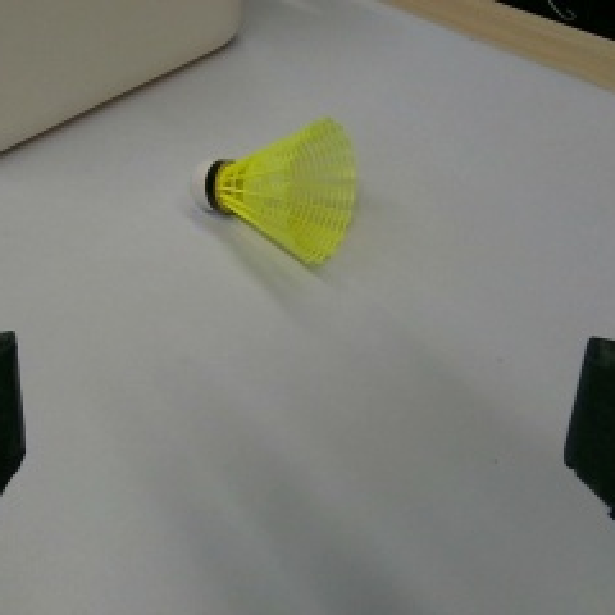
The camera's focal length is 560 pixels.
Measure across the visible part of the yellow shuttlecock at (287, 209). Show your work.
Physical span ≈ 5.6 cm
Edge pixels: (265, 149), (307, 261)
Span in the image = √((307 − 265)² + (261 − 149)²) = 120 px
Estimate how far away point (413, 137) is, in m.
0.32
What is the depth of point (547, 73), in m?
0.35
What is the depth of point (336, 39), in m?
0.40
